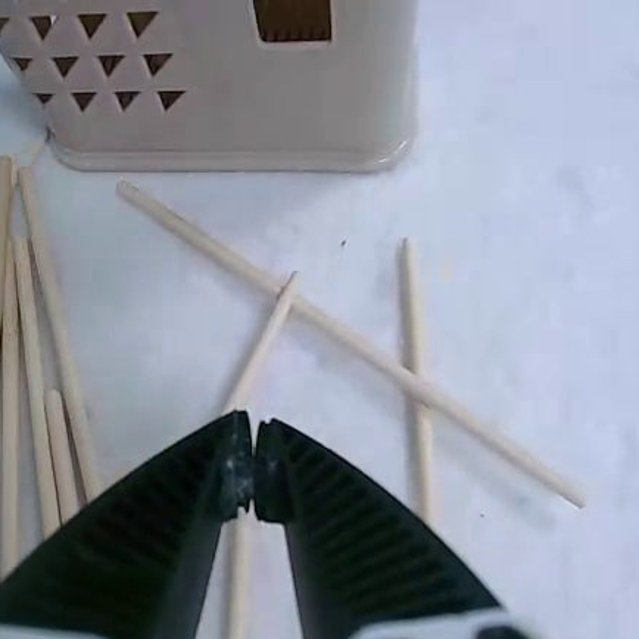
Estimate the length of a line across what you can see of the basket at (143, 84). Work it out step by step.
Real size ≈ 13.8 cm
Opposite edges: (24, 85), (415, 85)
Apparent size = 415 - 24 = 391 px
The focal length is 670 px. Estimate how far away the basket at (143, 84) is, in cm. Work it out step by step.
Distance = focal length × real size / apparent size = 670 × 13.8 / 391 = 23.6 cm
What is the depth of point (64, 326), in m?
0.245
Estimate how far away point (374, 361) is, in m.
0.221
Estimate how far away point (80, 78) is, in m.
0.230
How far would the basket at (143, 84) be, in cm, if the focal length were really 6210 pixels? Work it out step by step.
Distance = focal length × real size / apparent size = 6210 × 13.8 / 391 = 219.2 cm
